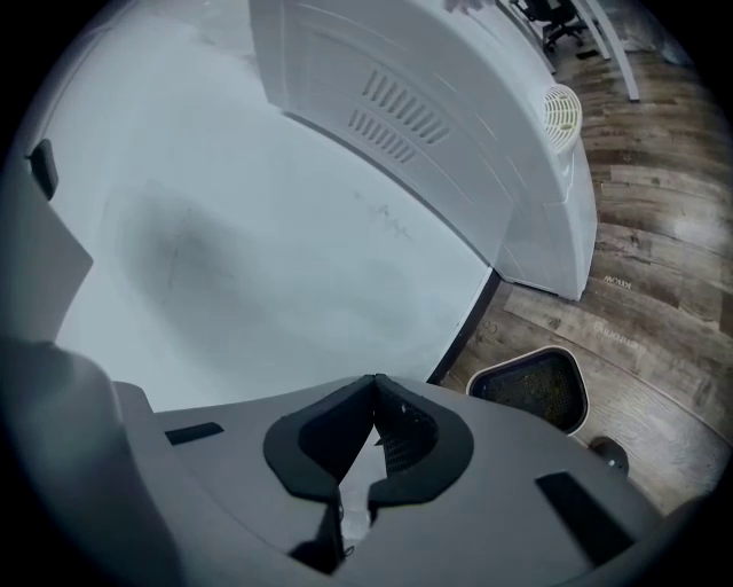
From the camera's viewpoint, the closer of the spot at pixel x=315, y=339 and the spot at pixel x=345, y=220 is the spot at pixel x=345, y=220.
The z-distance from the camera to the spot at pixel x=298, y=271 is 0.34 m.
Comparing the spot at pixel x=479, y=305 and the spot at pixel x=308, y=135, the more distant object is the spot at pixel x=479, y=305.
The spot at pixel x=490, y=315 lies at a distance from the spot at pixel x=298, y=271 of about 0.61 m.
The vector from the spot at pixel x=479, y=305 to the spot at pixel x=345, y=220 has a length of 0.50 m.
